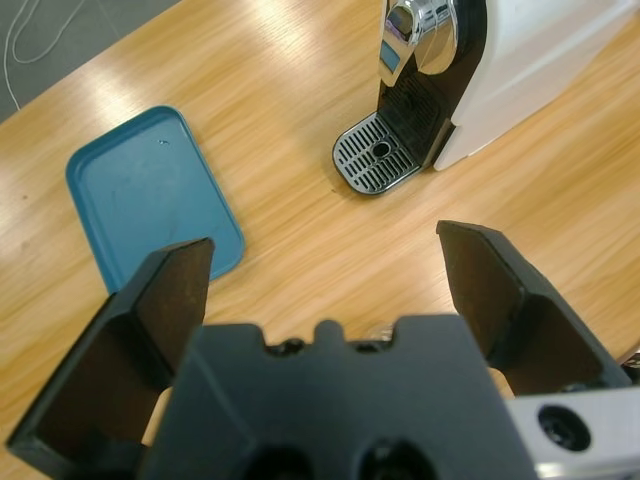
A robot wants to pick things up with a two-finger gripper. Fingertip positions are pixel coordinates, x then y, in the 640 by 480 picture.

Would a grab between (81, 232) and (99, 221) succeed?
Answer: Yes

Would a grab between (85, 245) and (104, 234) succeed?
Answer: Yes

